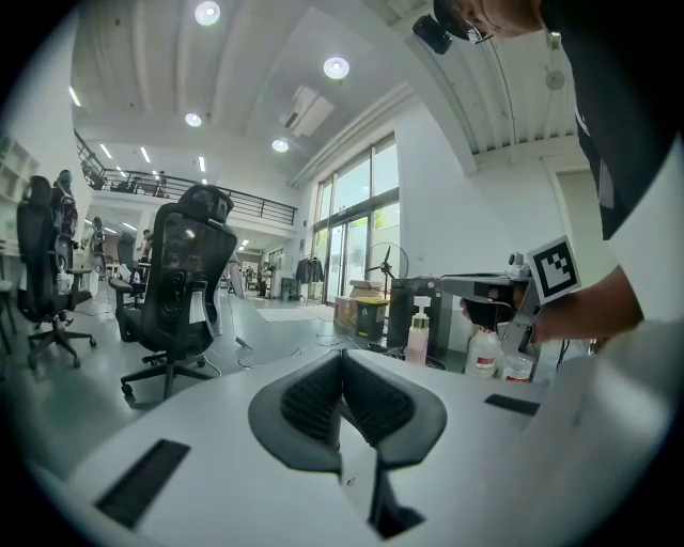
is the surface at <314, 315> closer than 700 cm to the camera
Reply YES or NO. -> YES
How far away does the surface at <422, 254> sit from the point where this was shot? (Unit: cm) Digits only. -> 256.2
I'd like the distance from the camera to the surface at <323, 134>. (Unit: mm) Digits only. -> 4545
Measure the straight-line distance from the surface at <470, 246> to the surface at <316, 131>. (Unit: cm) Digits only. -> 572.0
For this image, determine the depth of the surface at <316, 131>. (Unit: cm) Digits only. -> 446.1
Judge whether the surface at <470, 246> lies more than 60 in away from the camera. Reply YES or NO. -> YES
